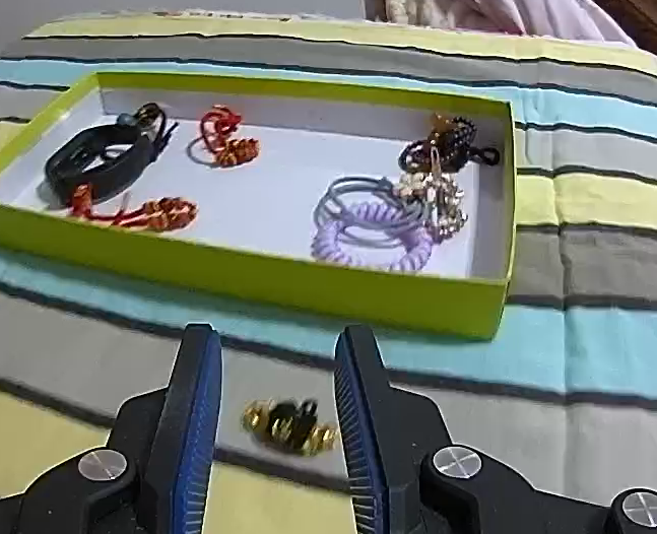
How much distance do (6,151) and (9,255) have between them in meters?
0.068

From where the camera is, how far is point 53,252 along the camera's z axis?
0.294m

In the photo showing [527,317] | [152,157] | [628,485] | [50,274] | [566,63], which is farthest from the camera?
[566,63]

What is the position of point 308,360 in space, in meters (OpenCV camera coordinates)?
(-0.008, 0.038, 0.254)

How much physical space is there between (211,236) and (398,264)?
0.311 feet

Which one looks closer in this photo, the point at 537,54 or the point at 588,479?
the point at 588,479

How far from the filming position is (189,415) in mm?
94

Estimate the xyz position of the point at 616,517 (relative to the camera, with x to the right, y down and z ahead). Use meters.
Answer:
(0.038, 0.034, 0.072)

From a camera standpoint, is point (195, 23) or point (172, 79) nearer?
point (172, 79)

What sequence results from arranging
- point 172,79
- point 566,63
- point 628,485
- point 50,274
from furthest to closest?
1. point 566,63
2. point 172,79
3. point 50,274
4. point 628,485

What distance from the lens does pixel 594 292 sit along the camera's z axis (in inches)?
10.57

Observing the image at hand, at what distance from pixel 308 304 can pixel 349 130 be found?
14.6 cm

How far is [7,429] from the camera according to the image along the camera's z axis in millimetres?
225

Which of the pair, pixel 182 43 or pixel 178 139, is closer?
pixel 178 139

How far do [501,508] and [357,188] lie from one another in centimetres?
26.9

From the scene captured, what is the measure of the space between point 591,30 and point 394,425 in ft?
1.903

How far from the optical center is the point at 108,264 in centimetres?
28.6

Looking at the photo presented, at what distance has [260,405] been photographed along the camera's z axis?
237 millimetres

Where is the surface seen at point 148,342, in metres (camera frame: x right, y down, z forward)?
(-0.077, 0.034, 0.262)

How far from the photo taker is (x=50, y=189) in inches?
13.50

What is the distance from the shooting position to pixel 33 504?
2.74 inches

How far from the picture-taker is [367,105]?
0.363 metres

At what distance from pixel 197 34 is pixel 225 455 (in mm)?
402
